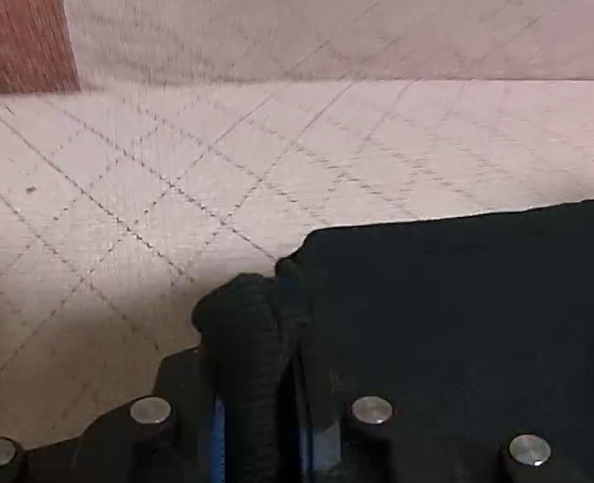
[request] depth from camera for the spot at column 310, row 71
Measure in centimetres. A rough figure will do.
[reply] Approximately 32 centimetres.
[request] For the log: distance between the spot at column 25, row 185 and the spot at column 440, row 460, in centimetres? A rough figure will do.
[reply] 23 centimetres
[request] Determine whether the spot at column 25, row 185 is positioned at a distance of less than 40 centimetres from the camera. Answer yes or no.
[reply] yes
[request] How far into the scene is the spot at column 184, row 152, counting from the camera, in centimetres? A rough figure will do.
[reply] About 26 centimetres.
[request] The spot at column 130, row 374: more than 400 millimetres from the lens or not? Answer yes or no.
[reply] no
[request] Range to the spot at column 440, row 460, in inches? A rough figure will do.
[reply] 3 inches.
